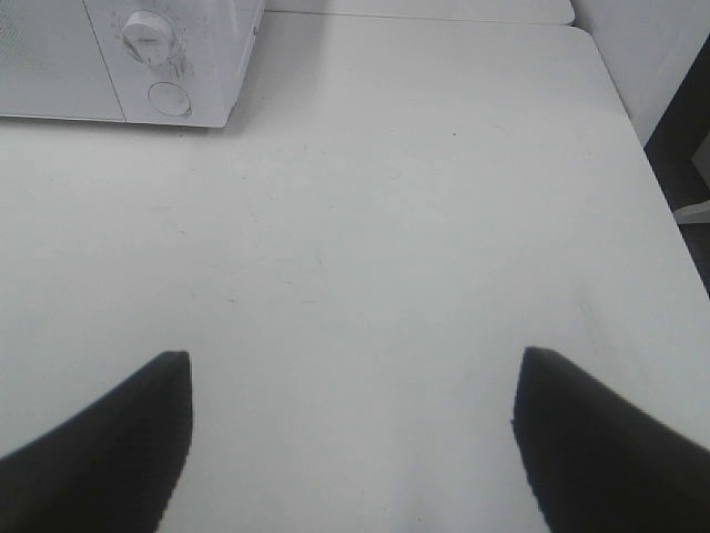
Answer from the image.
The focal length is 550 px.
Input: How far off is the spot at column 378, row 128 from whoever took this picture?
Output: Looks like 55.0 cm.
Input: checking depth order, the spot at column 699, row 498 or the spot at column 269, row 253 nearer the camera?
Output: It looks like the spot at column 699, row 498 is nearer.
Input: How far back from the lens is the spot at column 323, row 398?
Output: It's about 36.6 cm away.
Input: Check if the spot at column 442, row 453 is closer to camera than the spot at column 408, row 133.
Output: yes
